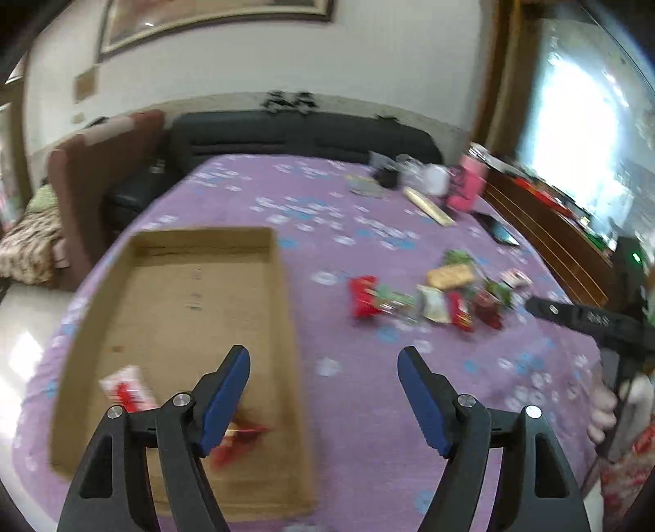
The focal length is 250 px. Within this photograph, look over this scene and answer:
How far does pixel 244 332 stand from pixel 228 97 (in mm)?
1758

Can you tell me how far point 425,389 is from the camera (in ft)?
0.26

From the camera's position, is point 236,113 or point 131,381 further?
point 236,113

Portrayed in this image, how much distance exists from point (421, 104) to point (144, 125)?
1.88 m

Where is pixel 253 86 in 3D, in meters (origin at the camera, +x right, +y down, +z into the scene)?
(-0.468, -1.302, 1.247)

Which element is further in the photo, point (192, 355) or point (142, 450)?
point (192, 355)

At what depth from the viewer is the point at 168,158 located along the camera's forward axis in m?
1.25

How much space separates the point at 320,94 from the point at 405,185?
4.074 ft

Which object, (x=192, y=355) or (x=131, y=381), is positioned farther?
(x=192, y=355)

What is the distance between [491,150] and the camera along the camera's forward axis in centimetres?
115.1

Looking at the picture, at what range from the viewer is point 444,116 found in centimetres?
142.2

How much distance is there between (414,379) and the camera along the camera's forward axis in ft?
0.30

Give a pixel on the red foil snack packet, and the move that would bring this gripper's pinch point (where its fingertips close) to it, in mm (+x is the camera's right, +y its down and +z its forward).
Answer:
(242, 440), offset (-52, 66, 1)

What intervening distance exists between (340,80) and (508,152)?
118.7 cm

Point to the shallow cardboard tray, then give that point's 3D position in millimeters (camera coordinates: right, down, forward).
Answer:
(287, 311), at (-31, 25, 214)

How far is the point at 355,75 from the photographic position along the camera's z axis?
4.068 ft

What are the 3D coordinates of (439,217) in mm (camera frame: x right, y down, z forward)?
(247, -139, 485)

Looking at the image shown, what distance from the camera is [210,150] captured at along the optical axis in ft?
4.18

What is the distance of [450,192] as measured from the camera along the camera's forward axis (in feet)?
1.66
